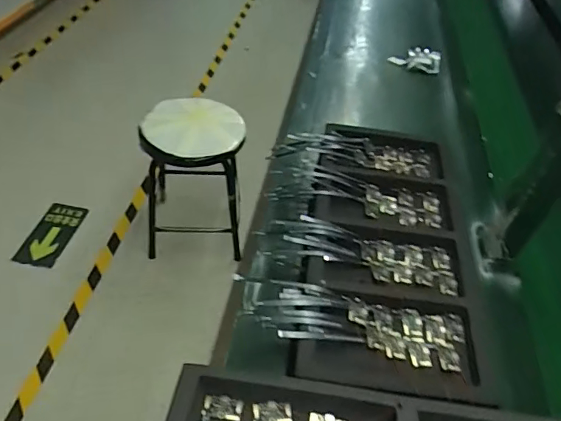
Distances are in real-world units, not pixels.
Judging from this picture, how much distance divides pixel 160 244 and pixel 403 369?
4.171 feet

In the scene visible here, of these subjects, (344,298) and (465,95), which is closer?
(344,298)

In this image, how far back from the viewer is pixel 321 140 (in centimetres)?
85.9

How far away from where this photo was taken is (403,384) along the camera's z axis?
53.2 centimetres

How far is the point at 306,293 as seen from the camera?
59.3 centimetres

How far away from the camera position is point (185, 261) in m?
1.66

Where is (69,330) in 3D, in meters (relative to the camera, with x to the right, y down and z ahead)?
(-0.631, 0.358, 1.416)

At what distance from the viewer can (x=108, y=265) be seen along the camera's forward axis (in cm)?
161.8

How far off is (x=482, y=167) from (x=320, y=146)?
0.38 meters

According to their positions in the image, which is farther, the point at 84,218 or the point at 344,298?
the point at 84,218

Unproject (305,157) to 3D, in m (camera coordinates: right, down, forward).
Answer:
(0.044, -0.096, 0.848)

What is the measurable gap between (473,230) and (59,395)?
115.2cm

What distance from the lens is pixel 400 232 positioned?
0.71 m

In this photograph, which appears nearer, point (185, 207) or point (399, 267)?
point (399, 267)

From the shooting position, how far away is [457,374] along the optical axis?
54.4 centimetres

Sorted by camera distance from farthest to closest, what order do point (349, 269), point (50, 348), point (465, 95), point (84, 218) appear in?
point (84, 218), point (50, 348), point (465, 95), point (349, 269)

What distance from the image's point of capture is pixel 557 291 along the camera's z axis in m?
0.82

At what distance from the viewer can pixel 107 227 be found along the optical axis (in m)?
1.66

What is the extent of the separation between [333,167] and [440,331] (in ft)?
1.09

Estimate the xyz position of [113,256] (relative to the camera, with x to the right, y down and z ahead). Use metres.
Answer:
(-0.578, 0.159, 1.636)

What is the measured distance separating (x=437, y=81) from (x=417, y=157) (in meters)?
0.46

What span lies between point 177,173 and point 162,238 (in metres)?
0.26

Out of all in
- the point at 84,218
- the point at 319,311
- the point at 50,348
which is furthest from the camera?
the point at 84,218
